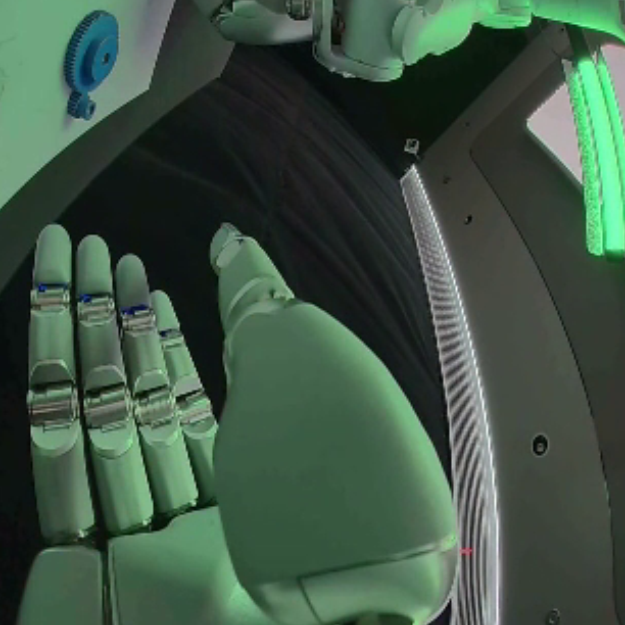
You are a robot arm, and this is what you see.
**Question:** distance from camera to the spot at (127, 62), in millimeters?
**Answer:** 207

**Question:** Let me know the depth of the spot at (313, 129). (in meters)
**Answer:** 1.630

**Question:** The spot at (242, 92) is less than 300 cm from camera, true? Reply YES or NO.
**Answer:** YES

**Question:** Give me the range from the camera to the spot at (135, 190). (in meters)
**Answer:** 0.618

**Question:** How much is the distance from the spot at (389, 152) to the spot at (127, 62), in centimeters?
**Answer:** 285.1

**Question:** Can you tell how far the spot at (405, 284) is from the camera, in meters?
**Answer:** 1.633

